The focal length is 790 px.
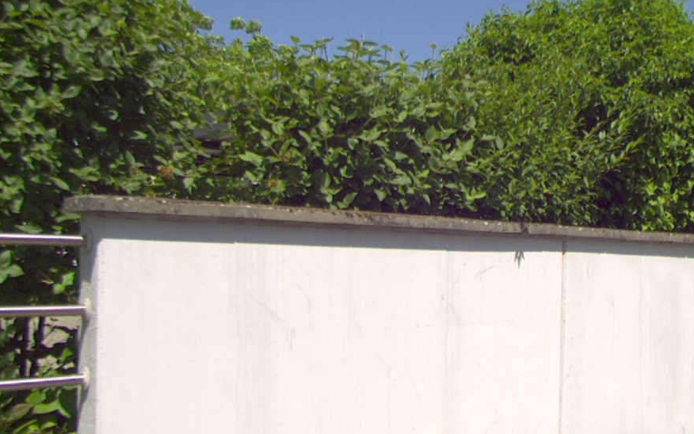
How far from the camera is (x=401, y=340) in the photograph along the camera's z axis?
3.92 metres

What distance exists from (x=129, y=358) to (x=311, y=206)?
1268mm

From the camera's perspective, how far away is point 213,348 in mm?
3335

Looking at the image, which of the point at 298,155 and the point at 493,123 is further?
the point at 493,123

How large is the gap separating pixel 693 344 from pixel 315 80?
3.41 meters

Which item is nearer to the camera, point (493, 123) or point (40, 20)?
point (40, 20)

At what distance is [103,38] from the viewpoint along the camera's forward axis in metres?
3.82

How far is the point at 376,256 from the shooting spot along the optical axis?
12.7 ft

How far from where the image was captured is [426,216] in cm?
397

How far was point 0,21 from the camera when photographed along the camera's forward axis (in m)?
3.50

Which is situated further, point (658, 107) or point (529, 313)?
point (658, 107)

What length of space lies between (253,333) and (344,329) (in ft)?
1.57

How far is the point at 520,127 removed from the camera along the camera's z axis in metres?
4.49

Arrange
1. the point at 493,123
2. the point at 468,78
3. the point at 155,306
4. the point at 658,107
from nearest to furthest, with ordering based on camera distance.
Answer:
the point at 155,306 → the point at 468,78 → the point at 493,123 → the point at 658,107

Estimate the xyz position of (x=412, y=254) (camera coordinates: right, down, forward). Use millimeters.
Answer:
(338, 184, 4000)

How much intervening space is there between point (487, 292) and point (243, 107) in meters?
1.62

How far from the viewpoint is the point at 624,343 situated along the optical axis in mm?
4987

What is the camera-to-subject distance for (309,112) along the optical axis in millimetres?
4204

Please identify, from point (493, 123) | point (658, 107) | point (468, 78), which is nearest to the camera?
point (468, 78)

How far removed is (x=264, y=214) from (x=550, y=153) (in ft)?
7.96

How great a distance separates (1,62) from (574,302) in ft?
10.8

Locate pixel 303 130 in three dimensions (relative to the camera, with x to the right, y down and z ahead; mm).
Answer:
(-209, -412, 3979)

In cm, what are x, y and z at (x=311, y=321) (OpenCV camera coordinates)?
(-16, 47, 363)
